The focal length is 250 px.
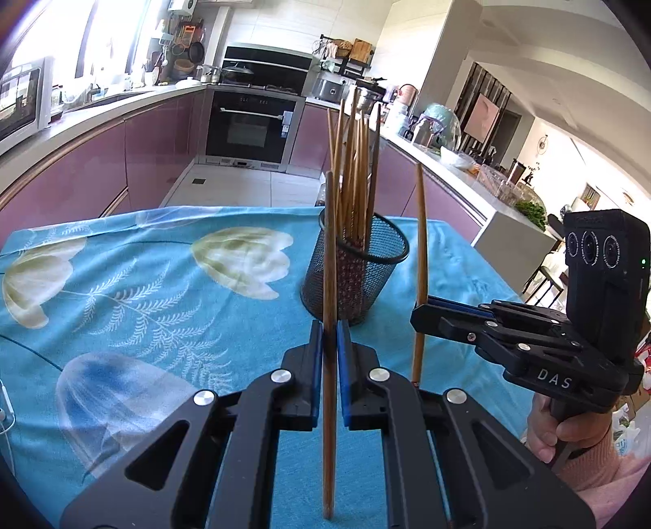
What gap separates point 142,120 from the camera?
0.771 m

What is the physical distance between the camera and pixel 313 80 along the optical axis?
7.043 feet

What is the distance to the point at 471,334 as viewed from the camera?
119 millimetres

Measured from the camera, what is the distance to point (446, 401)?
0.064 meters

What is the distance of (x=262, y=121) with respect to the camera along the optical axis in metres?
1.969

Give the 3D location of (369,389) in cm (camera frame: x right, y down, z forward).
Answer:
(1.4, 4.3, 7.6)

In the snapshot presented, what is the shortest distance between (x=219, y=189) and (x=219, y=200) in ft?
0.582

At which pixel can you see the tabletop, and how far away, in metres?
[163, 285], 0.223 metres

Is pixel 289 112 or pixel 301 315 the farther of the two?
pixel 289 112

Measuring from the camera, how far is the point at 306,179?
95.18 inches

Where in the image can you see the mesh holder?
(358, 269)

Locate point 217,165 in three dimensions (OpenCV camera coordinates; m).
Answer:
(-1.079, -0.948, 2.142)

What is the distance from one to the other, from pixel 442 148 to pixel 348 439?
3.919 feet

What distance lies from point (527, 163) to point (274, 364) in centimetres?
506.0

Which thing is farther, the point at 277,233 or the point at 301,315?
the point at 277,233

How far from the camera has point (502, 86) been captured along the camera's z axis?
2.442 m

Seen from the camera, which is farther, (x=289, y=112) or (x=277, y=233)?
(x=289, y=112)

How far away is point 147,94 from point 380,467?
1560 mm

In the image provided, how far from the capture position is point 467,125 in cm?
286.8
